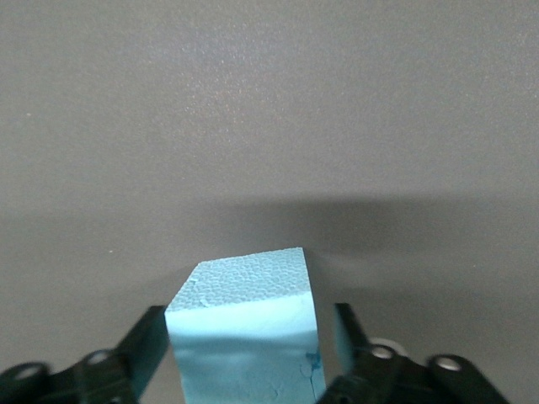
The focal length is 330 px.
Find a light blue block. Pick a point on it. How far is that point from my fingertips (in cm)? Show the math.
Where the fingertips would meet: at (251, 328), depth ~ 16.4 cm
Light blue block: at (240, 317), depth ~ 11.8 cm
Ahead = object depth - fingertip depth = 11.8 - 16.4 = -4.6 cm
Right of the fingertips ~ -0.1 cm
Down from the fingertips ~ -2.2 cm
Distance = sqrt(ahead**2 + right**2 + down**2) = sqrt((-4.6)**2 + (-0.1)**2 + (-2.2)**2) = 5.1 cm
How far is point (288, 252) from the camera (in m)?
0.176
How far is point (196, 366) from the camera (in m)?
0.123
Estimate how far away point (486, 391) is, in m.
0.089
